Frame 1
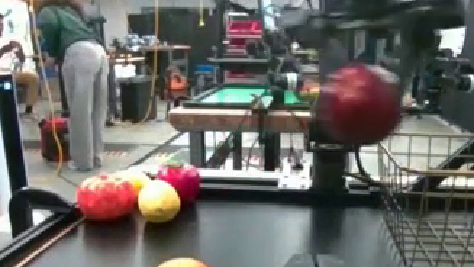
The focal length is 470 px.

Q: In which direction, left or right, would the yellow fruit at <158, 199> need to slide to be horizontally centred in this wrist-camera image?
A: right
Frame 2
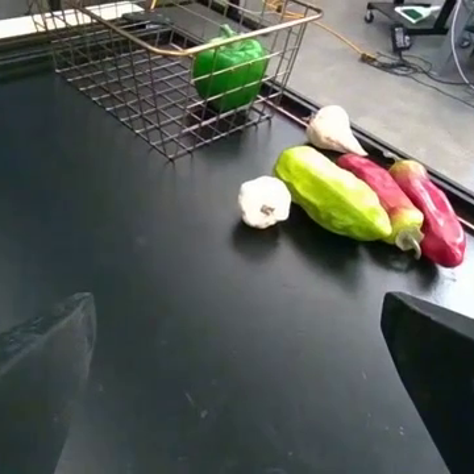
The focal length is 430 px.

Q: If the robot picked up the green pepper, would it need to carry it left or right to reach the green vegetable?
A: right
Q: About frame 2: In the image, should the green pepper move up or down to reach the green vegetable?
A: down
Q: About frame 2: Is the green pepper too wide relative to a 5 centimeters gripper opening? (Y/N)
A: Y
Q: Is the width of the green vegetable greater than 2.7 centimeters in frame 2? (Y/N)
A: Y
